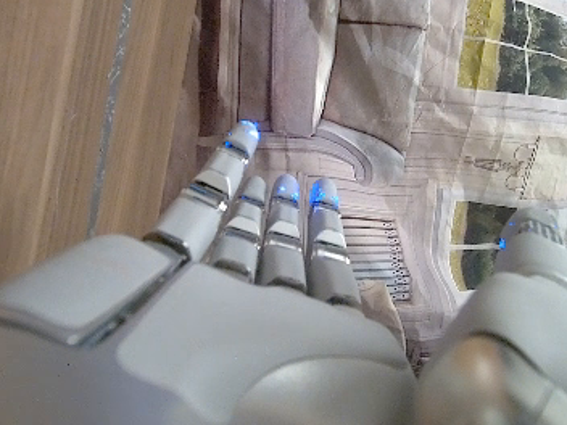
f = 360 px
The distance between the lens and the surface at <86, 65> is 284 mm.
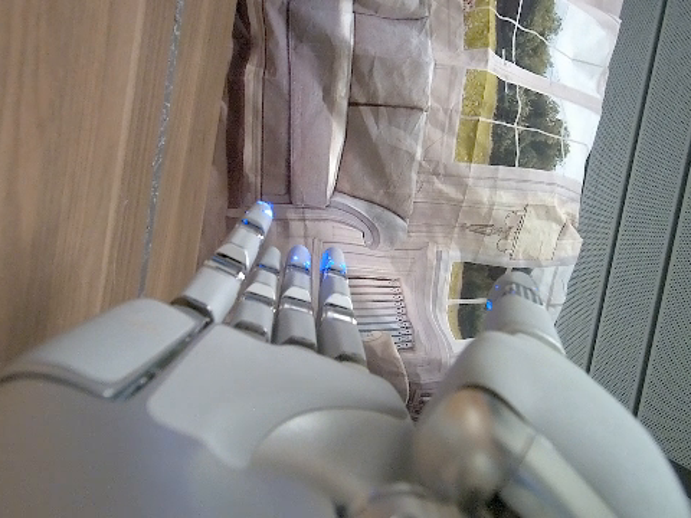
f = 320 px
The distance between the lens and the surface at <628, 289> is 1306 mm.
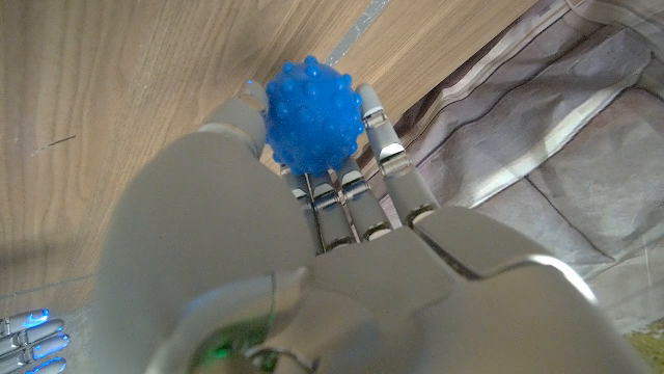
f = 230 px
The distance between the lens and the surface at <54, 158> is 210 mm.
